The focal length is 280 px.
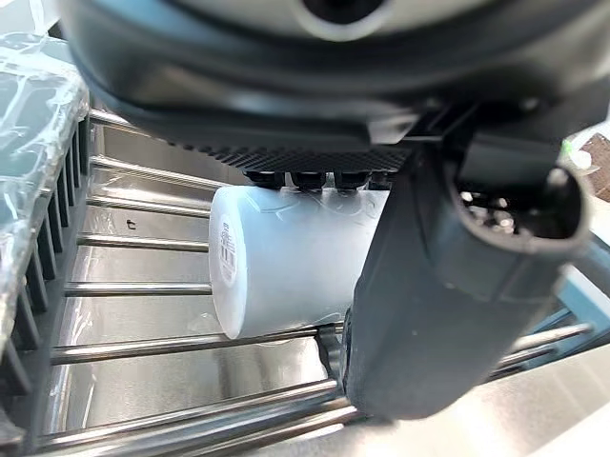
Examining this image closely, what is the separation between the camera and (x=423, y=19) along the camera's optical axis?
39 millimetres

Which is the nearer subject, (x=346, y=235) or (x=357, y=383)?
(x=357, y=383)

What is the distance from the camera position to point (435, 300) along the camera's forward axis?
0.06m

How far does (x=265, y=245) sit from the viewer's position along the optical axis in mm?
96

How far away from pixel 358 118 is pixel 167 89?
31 mm

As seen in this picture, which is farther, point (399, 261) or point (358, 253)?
point (358, 253)

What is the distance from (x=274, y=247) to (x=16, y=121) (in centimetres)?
11.0

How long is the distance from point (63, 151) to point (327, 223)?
10.7 cm

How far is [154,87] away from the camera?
44 millimetres

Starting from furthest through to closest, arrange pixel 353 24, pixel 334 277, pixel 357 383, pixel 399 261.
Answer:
1. pixel 334 277
2. pixel 357 383
3. pixel 399 261
4. pixel 353 24

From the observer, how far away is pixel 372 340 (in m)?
0.07

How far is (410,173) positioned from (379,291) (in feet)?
0.09

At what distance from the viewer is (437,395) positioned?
0.07 metres

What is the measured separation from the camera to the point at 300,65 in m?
0.04

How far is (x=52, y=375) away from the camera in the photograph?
0.11m

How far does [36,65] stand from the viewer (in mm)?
133

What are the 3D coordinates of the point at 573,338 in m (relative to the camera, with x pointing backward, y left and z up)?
(-0.217, -0.193, -0.072)

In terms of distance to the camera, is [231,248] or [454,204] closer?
[454,204]

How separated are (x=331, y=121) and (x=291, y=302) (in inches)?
2.84

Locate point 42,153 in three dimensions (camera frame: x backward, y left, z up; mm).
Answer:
(-101, 101, 33)

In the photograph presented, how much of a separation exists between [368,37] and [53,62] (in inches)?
7.39

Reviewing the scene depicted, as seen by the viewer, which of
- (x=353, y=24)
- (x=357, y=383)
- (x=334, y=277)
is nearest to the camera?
(x=353, y=24)

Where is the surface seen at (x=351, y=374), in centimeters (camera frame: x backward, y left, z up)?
(-8.6, -0.9, -4.0)
